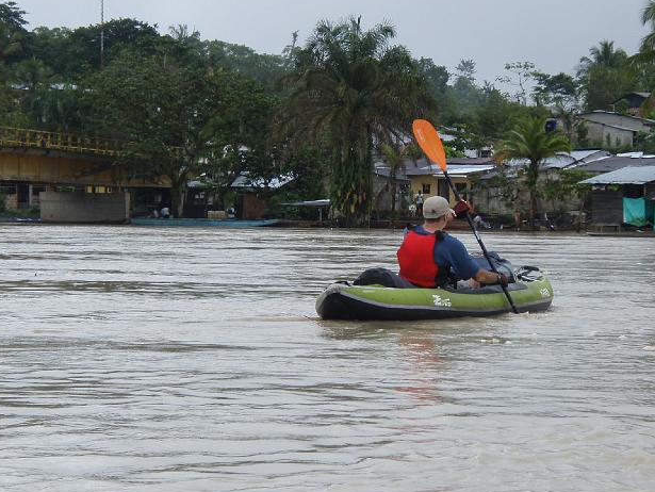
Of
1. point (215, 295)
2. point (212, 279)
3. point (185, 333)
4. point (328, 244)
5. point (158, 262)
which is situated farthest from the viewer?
point (328, 244)

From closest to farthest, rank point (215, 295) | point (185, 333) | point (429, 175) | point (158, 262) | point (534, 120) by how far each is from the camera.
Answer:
point (185, 333), point (215, 295), point (158, 262), point (534, 120), point (429, 175)

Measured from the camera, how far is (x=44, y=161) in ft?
203

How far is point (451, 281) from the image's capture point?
12.3 metres

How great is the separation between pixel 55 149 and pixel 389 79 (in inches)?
689

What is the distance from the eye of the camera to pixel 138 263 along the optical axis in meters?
23.7

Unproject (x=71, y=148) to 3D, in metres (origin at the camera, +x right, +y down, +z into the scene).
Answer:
(-12.39, -4.72, 62.01)

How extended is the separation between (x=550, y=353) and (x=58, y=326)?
448 centimetres

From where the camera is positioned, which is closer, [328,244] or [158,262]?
[158,262]

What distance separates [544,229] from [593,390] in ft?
158

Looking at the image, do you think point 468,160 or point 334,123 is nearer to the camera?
point 334,123

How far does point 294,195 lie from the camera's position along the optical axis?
212 ft

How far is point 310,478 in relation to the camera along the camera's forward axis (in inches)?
204

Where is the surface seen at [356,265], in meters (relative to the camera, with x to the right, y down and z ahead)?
(0.54, 0.37, 23.71)

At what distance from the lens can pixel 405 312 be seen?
38.0ft

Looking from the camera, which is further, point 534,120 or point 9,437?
point 534,120

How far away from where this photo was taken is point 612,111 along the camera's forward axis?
246ft

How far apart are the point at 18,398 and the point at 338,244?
2913cm

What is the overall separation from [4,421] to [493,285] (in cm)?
732

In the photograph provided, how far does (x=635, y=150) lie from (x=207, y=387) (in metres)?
61.4

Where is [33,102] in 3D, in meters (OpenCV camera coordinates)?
(-16.25, -7.92, 70.79)

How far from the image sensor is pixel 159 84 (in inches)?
2467

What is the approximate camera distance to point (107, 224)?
6747 centimetres
